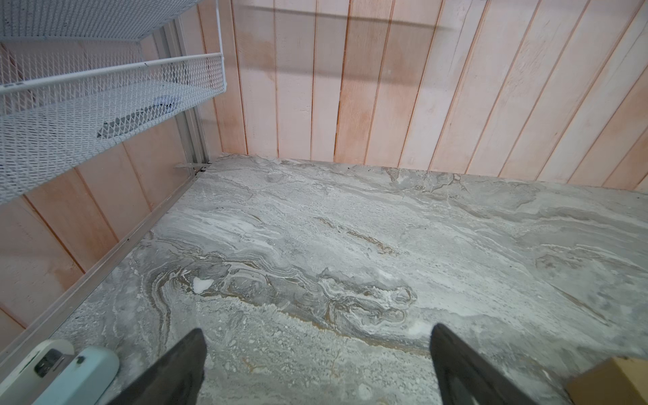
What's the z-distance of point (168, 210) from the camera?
Roughly 0.328 m from the viewpoint.
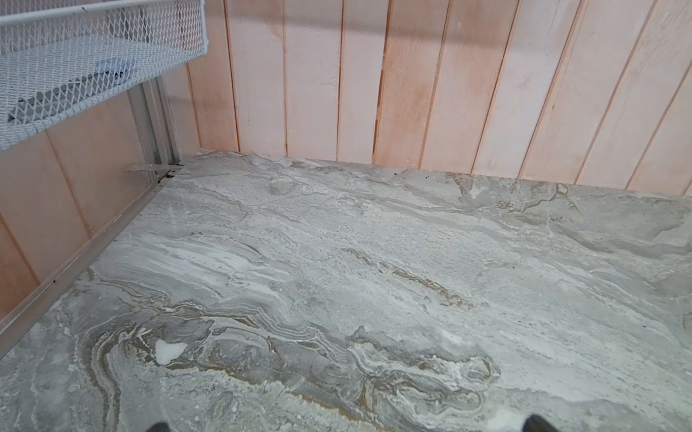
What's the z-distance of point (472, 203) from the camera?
Roughly 0.419 m from the viewpoint.
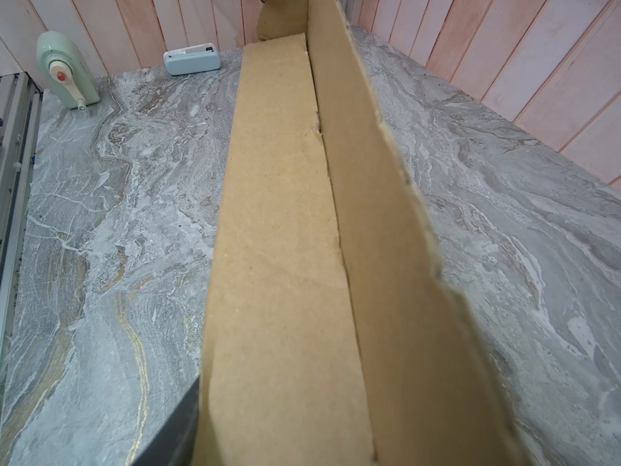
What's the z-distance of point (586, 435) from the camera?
Roughly 0.231 m from the viewpoint.
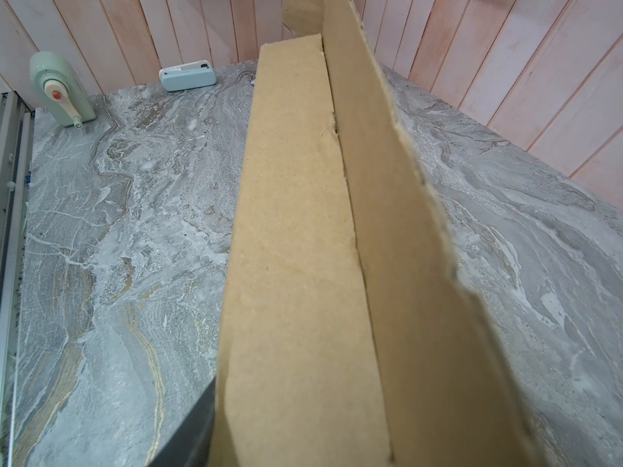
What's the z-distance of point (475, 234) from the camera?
Roughly 0.343 m from the viewpoint.
